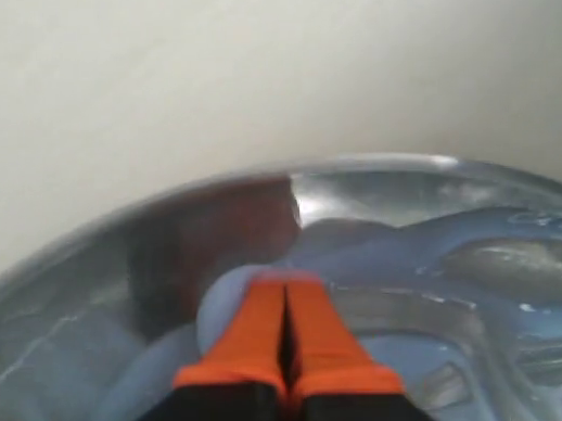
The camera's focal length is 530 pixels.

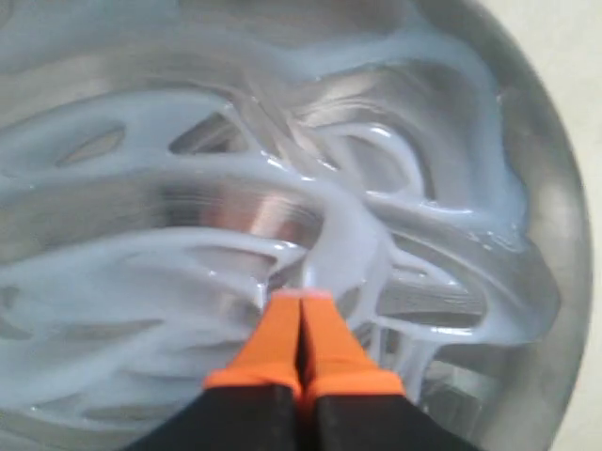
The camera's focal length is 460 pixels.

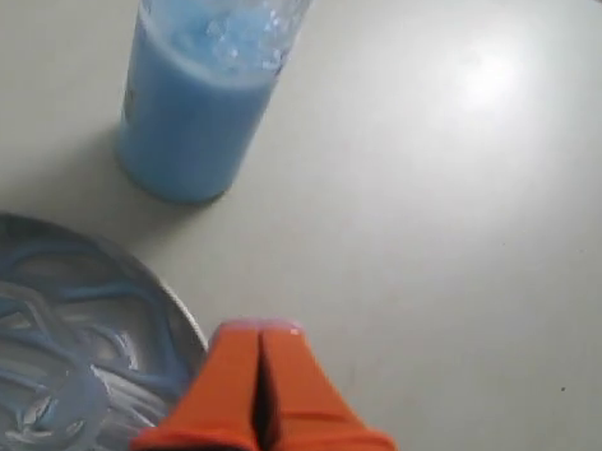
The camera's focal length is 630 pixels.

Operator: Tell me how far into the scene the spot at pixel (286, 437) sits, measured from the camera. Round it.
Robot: Depth: 3 inches.
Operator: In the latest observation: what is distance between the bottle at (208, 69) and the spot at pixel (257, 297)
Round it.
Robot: Just about 6 inches.
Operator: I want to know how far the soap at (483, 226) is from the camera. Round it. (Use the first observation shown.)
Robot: The depth is 5 inches.
